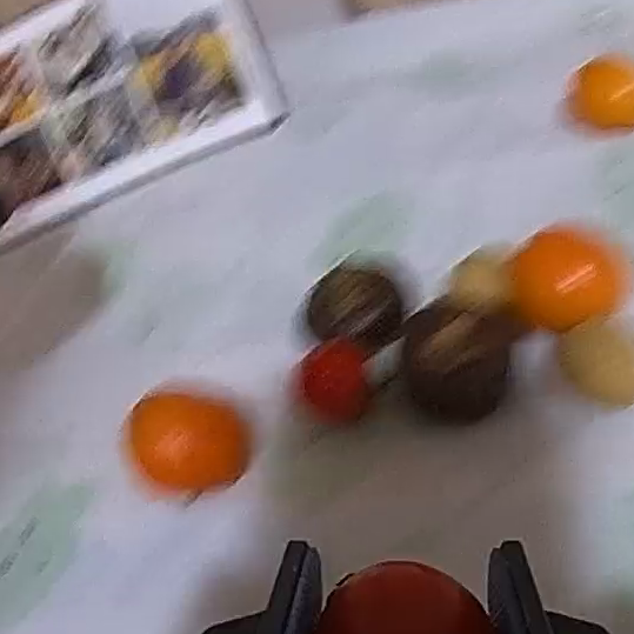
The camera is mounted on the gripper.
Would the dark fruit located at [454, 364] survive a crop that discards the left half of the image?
yes
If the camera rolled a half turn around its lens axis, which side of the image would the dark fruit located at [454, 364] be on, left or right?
left
